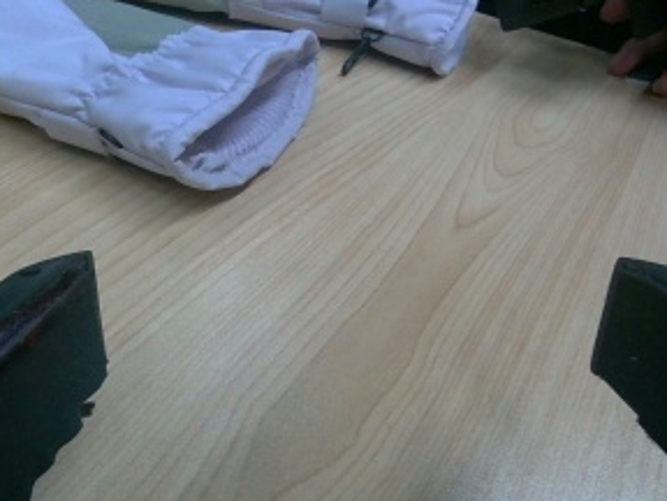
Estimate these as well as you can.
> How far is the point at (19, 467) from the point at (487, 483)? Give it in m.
about 0.104 metres
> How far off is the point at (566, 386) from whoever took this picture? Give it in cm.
about 15.0 centimetres
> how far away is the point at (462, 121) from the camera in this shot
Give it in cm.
about 25.7 centimetres
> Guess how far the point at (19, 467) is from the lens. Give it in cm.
about 6.3 centimetres
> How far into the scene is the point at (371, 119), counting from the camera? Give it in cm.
about 24.7 centimetres
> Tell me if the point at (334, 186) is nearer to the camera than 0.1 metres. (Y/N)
N
